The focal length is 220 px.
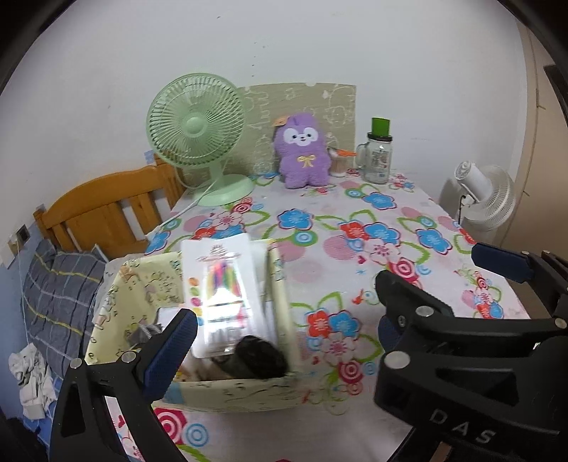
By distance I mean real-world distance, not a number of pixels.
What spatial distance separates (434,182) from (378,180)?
392mm

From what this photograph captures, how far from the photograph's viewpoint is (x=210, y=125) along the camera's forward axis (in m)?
0.367

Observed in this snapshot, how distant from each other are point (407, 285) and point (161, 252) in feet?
1.414

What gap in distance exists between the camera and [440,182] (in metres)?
0.719

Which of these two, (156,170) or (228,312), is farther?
(156,170)

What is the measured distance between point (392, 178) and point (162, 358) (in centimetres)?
69.8

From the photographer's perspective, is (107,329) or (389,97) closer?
(107,329)

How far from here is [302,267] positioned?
0.335 metres

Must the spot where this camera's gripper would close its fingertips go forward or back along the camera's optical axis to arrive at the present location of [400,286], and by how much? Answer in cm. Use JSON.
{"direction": "back", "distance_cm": 4.0}

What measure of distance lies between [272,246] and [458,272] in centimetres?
32.3

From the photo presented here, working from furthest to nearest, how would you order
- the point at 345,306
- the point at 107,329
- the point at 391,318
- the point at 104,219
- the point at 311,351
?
the point at 104,219 > the point at 345,306 > the point at 311,351 > the point at 107,329 > the point at 391,318

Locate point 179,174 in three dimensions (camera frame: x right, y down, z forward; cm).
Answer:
(-33.7, -23.3, 60.2)

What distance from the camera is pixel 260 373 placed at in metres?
0.121

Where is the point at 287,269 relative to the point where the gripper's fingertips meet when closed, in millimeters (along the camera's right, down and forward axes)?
(2, -3, 203)

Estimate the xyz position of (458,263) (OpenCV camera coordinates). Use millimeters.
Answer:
(314, 26, 307)

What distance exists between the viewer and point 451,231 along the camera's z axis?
37.8cm

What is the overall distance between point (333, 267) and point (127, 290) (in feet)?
0.955

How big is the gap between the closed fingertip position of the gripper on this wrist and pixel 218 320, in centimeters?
7.7

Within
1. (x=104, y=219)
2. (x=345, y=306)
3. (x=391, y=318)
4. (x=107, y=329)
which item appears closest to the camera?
(x=391, y=318)

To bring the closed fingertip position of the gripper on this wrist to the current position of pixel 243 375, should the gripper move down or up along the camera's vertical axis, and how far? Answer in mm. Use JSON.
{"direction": "down", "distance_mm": 49}

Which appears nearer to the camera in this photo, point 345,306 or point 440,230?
point 345,306

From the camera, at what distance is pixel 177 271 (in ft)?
0.765

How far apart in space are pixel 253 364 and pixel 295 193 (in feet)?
1.530

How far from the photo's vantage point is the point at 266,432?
15.8cm

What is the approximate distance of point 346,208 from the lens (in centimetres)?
46.4

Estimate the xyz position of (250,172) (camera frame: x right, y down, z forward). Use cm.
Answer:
(-11.6, -24.1, 66.1)

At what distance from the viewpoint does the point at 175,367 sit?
0.079m
